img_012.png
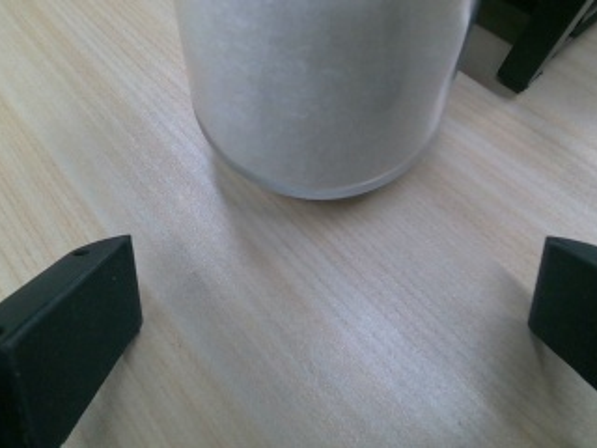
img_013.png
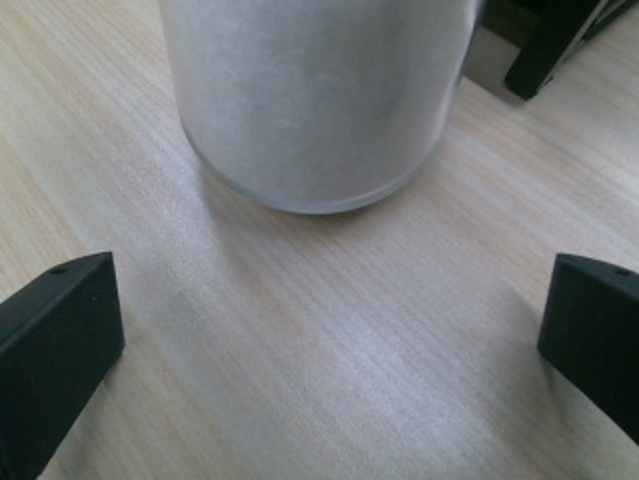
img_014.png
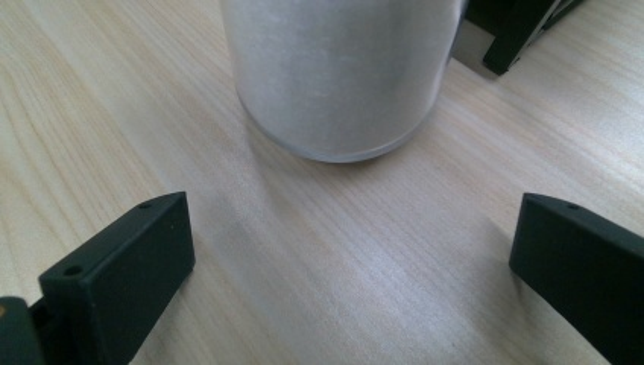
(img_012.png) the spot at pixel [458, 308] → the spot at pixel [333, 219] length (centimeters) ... 4.8
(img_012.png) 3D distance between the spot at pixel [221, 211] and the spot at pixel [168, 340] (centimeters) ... 4.4
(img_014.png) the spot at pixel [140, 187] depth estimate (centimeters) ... 13.2
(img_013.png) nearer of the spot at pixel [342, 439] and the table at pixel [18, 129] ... spot at pixel [342, 439]
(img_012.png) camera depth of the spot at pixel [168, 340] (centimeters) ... 11.8
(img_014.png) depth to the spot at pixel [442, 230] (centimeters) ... 12.7
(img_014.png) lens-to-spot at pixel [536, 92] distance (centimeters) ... 16.0
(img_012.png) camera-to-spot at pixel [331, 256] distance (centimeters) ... 13.1
